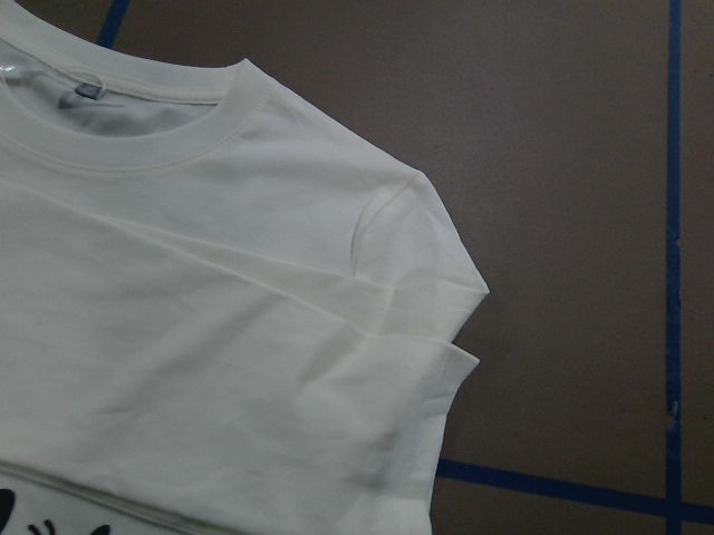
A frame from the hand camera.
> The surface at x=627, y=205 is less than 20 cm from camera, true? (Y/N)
N.
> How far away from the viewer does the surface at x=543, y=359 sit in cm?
About 31.6 cm.
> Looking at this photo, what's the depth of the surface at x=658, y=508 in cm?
About 30.0 cm.
